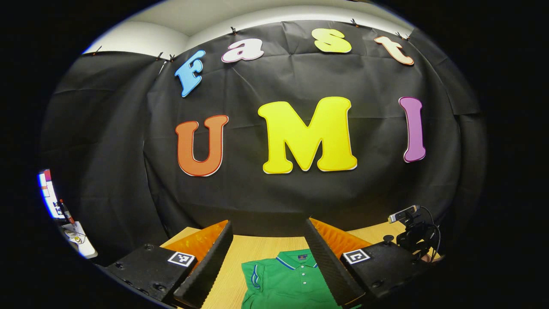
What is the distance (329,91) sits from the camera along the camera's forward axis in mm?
413

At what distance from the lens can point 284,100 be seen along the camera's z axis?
1.475ft

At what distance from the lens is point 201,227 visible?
0.528 m

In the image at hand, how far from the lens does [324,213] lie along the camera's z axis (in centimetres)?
45.1

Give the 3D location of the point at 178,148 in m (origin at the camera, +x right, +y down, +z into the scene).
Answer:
(-0.426, -0.039, 0.508)

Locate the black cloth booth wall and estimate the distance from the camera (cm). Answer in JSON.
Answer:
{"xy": [300, 201], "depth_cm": 45.5}

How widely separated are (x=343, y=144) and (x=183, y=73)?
0.840 m

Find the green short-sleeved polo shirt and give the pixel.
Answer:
(287, 279)

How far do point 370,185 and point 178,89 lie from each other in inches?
39.16

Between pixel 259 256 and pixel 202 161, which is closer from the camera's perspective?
pixel 259 256

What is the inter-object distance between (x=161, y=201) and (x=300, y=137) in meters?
0.786

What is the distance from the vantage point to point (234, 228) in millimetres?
502

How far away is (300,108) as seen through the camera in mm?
439

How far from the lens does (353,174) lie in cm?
41.9

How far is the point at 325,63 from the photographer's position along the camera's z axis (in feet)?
1.324

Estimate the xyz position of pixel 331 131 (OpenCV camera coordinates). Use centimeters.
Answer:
(19.3, -9.3, 42.0)

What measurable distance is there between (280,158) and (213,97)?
405mm
